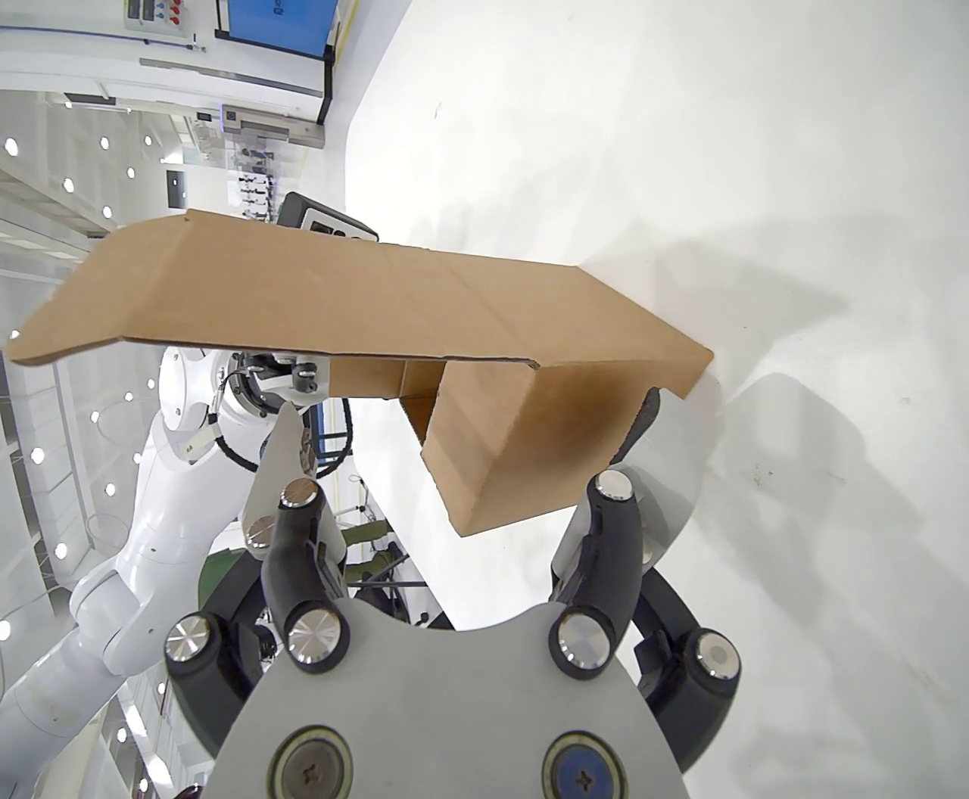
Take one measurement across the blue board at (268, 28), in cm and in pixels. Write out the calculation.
Actual span ≈ 75.9 cm
Opposite edges: (229, 28), (329, 28)
Span in pixels = 329 - 229 = 100 px
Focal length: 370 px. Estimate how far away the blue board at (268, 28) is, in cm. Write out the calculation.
Depth = focal length · actual span / span in pixels = 370 · 75.9 / 100 = 280.8 cm
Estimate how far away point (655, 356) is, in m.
0.11
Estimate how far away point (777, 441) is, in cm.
10.5
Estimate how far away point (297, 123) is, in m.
3.22
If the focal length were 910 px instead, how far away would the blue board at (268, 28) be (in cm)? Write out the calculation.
Depth = focal length · actual span / span in pixels = 910 · 75.9 / 100 = 690.7 cm
